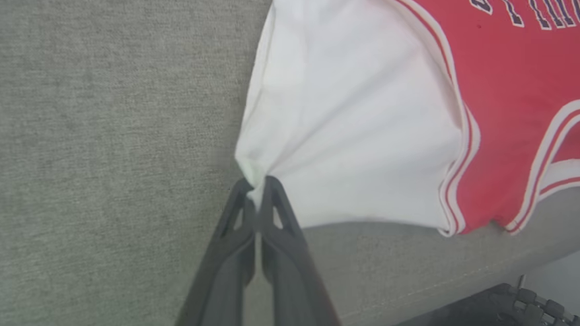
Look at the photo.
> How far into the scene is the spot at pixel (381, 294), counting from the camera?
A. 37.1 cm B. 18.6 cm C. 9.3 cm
B
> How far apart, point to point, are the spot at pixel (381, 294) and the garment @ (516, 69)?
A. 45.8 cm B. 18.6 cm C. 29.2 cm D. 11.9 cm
B
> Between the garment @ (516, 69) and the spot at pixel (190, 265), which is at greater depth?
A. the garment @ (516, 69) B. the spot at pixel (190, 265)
A
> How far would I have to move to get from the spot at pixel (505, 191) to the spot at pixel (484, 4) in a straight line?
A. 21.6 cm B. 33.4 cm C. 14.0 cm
C
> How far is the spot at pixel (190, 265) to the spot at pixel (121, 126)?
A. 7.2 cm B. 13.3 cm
A
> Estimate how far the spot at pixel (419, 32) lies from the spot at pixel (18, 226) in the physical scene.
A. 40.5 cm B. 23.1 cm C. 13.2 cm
B
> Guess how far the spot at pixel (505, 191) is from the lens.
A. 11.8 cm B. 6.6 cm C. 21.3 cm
C
